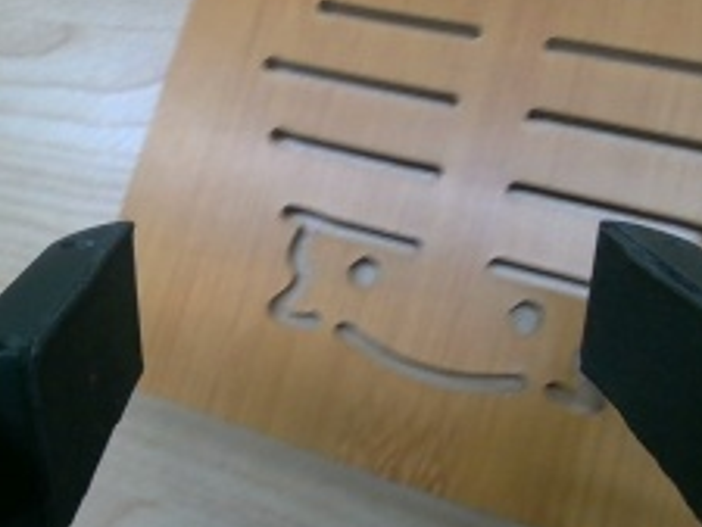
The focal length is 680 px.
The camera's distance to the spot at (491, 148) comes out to thirteen centimetres.
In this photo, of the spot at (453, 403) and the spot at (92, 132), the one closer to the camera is the spot at (453, 403).
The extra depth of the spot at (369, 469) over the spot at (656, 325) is five centimetres.
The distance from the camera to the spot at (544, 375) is thirteen centimetres.
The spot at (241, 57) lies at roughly fifteen centimetres from the camera.
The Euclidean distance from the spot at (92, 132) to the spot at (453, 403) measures ten centimetres.
